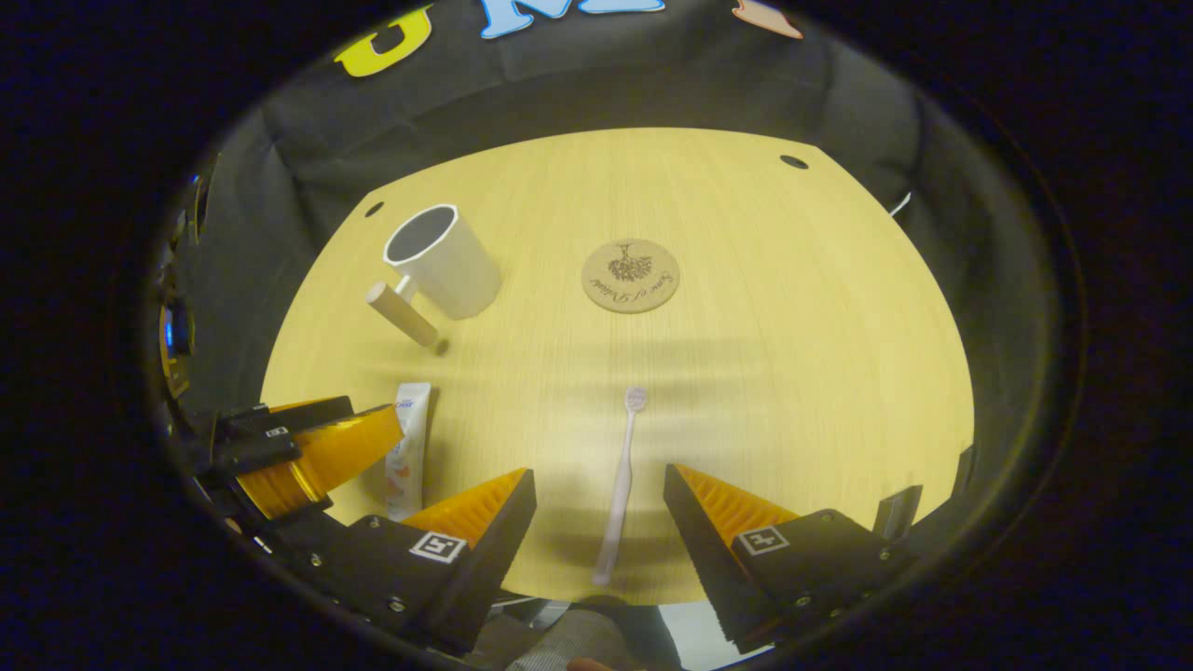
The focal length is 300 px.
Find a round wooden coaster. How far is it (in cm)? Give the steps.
Location: (631, 268)
Edges: (582, 275), (678, 275)
Span in pixels = 678 - 582 = 96 px
Actual span ≈ 9.4 cm
Depth = focal length · actual span / span in pixels = 300 · 9.4 / 96 = 29.4 cm
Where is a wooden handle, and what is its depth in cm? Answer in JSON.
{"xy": [383, 299], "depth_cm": 18.2}
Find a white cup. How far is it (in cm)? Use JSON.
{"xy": [432, 253], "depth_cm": 19.9}
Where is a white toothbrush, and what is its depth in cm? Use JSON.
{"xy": [636, 394], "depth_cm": 23.2}
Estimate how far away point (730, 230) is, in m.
0.295
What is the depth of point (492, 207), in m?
0.377
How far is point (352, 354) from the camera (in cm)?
29.6
